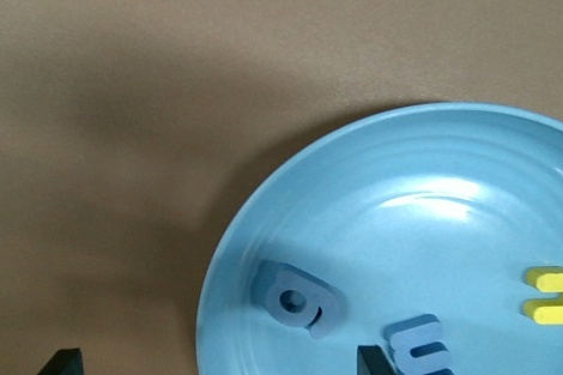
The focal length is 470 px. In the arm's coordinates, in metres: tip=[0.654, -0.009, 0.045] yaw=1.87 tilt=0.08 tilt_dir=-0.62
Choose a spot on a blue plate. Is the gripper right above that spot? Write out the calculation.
Blue plate: pixel (421, 209)
Going straight down, the gripper lands at: (229, 315)
Offset right in the picture ≈ 0.080 m
Offset up in the picture ≈ 0.043 m
Picture right, in the arm's axes = (cos(yaw), sin(yaw)) = (cos(1.87), sin(1.87)) = (-0.295, 0.956)
Picture up, in the arm's axes = (-sin(yaw), cos(yaw)) = (-0.956, -0.295)
Move = offset right · picture right + offset up · picture up = 0.080 · (-0.295, 0.956) + 0.043 · (-0.956, -0.295) = (-0.065, 0.064) m
New position = tip + move = (0.654, -0.009) + (-0.065, 0.064) = (0.589, 0.055) m
Distance to move = √((-0.065)² + 0.064²) = 0.091 m
Lined up (within 0.02 m)? 0.091 ≥ 0.02, so no
